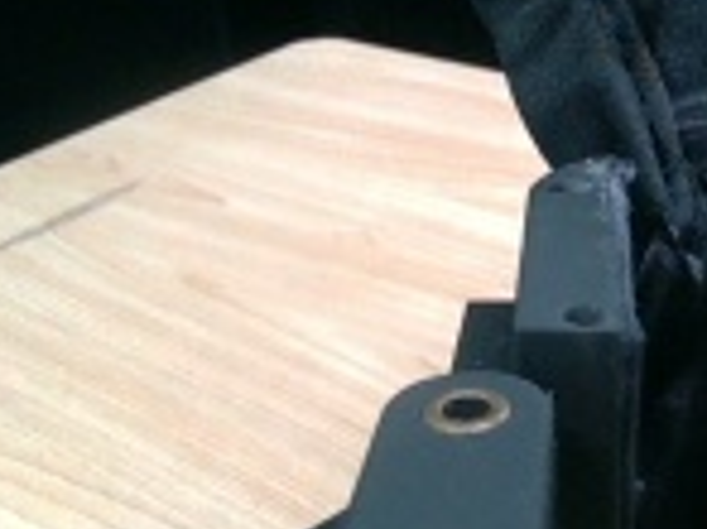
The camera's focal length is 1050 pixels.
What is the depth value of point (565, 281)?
around 8.1 centimetres
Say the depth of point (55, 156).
around 56.4 centimetres
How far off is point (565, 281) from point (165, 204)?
around 43.6 centimetres
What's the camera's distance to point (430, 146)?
around 52.6 centimetres
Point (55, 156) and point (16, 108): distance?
around 76.2 centimetres
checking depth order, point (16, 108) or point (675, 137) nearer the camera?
point (675, 137)
